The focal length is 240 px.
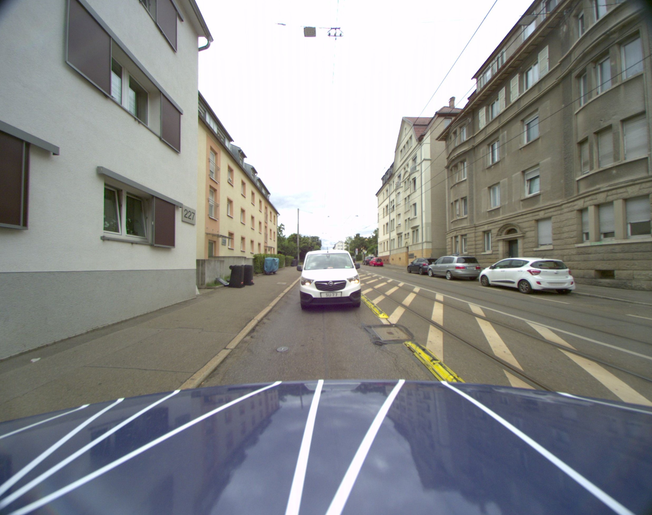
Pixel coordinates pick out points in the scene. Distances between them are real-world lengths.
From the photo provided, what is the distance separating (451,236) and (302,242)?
2886 cm

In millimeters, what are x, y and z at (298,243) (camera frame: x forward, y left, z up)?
(46600, 5435, 2754)

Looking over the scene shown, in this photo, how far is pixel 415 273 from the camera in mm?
21219

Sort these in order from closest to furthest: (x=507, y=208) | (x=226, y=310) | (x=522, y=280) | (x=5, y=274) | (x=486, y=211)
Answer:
(x=5, y=274), (x=226, y=310), (x=522, y=280), (x=507, y=208), (x=486, y=211)

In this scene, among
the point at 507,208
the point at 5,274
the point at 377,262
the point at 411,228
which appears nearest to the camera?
the point at 5,274

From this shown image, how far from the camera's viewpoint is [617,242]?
32.4 ft

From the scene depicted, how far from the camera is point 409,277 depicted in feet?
57.0

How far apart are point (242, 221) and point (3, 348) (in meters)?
20.5

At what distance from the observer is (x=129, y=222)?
605cm

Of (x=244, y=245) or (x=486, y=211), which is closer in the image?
(x=486, y=211)

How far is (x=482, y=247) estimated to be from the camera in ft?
61.7

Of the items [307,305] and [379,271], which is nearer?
[307,305]

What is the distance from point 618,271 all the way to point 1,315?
17.5 metres

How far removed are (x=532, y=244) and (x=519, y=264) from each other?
5.42 metres

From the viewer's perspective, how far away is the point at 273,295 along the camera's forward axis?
1013 cm

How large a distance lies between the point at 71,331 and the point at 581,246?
703 inches

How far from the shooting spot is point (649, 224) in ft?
30.0

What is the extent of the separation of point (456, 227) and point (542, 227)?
7.42 metres

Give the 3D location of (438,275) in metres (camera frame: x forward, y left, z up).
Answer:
(18.63, -8.64, -1.40)

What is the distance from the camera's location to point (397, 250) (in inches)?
1490

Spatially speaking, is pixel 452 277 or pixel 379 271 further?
pixel 379 271

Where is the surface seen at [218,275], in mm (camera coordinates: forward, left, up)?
(11362, 5184, -872)

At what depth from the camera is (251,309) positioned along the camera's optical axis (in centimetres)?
741
